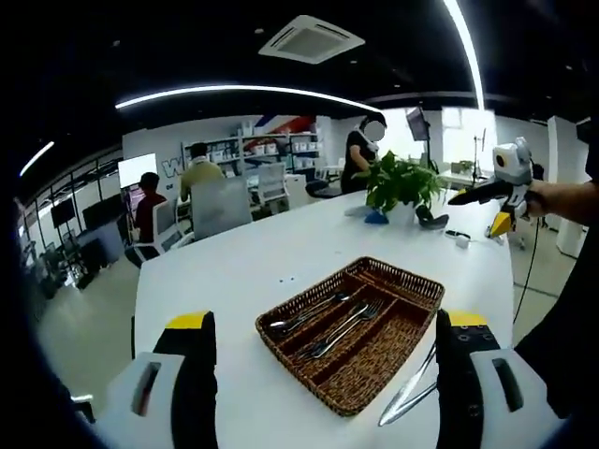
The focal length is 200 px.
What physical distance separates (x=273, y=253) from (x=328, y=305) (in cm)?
35.1

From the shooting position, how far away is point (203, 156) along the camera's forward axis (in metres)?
1.79

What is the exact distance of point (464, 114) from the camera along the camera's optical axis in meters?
3.27

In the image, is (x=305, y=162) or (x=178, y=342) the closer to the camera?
(x=178, y=342)

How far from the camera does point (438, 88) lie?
2.94m

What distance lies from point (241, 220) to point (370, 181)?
0.94m

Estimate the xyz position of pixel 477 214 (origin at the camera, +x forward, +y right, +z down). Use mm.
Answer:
(944, 1021, -92)

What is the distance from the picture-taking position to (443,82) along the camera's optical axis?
102.56 inches

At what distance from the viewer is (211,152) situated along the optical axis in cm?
411.9

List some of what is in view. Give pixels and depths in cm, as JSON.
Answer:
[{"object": "potted plant", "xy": [402, 184], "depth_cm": 71.9}, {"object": "wicker tray", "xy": [393, 348], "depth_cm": 30.2}, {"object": "white bench", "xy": [234, 271], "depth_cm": 60.2}]

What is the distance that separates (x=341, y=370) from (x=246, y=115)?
5552 millimetres

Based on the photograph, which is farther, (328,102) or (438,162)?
(328,102)

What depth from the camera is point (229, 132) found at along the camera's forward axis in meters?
4.25

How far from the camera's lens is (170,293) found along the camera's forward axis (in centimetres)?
47.6

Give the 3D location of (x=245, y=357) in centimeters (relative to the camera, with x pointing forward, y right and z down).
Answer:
(30.4, -13.9, 25.0)

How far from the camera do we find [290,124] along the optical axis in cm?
514.8

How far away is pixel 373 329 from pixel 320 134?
6.19 meters

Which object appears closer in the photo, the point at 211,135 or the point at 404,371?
the point at 404,371
